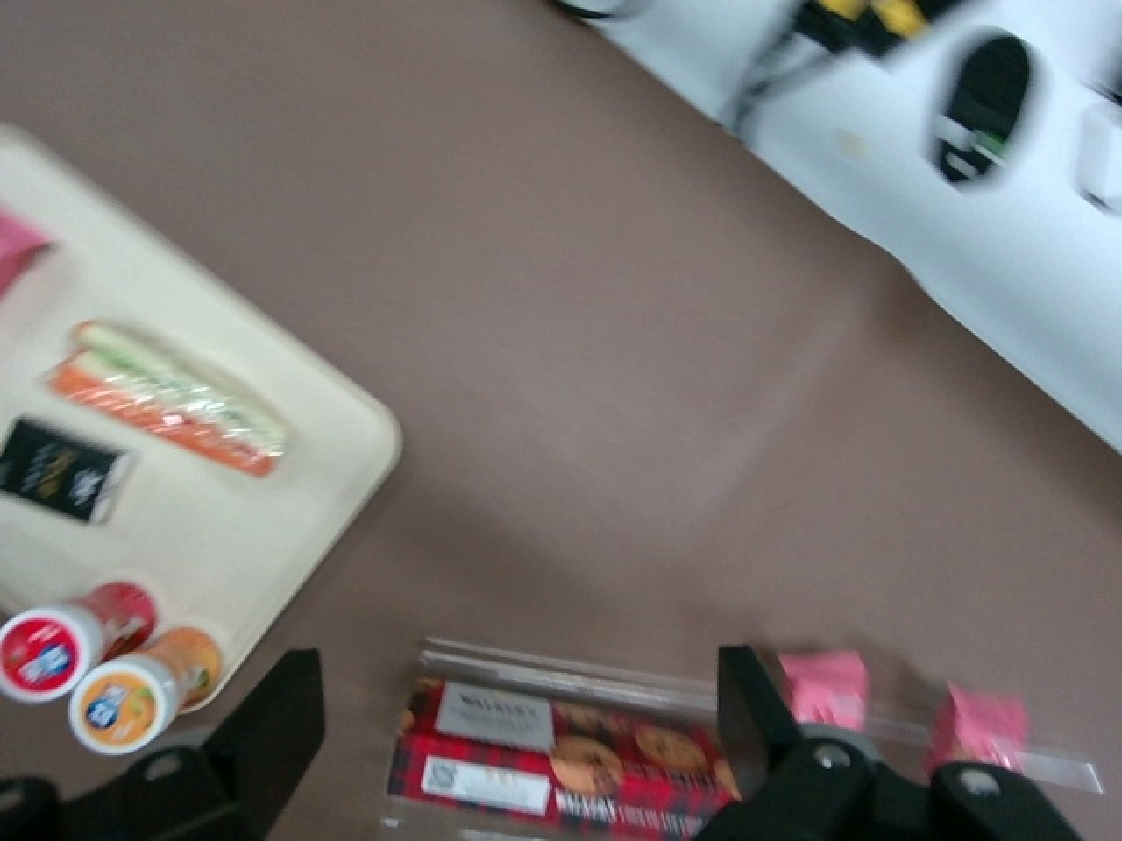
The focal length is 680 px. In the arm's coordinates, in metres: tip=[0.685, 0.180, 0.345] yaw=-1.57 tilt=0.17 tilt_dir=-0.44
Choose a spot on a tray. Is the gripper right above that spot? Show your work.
Tray: pixel (223, 544)
Going straight down, the gripper lands at: (524, 506)
Offset right in the picture ≈ -0.217 m
Offset up in the picture ≈ -0.022 m
Picture right, in the arm's axes = (cos(yaw), sin(yaw)) = (cos(-1.57), sin(-1.57)) = (0.001, -1.000)
Picture up, in the arm's axes = (-sin(yaw), cos(yaw)) = (1.000, 0.001)
Move = offset right * picture right + offset up * picture up = -0.217 * (0.001, -1.000) + (-0.022) * (1.000, 0.001) = (-0.022, 0.217) m
New position = tip + move = (0.685, 0.180) + (-0.022, 0.217) = (0.663, 0.397) m
Distance to move = sqrt((-0.022)^2 + 0.217^2) = 0.218 m
Lined up (within 0.02 m)? 0.218 >= 0.02, so no
